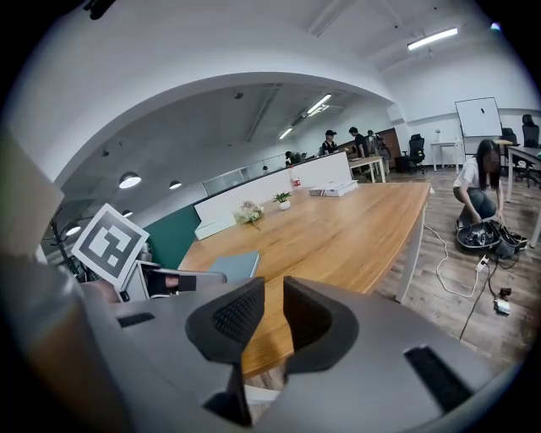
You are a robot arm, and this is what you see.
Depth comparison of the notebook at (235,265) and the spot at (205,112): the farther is the spot at (205,112).
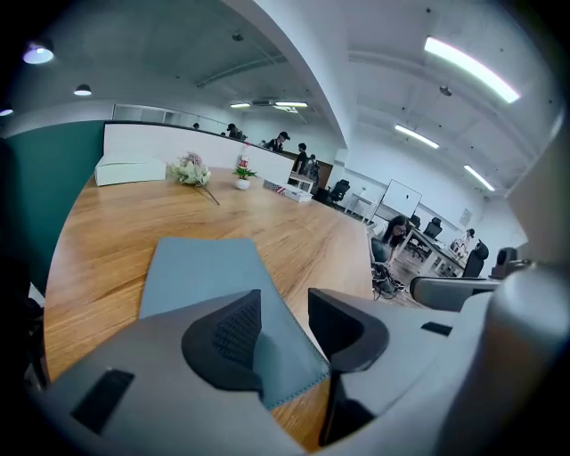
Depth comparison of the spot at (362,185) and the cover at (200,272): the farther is the spot at (362,185).
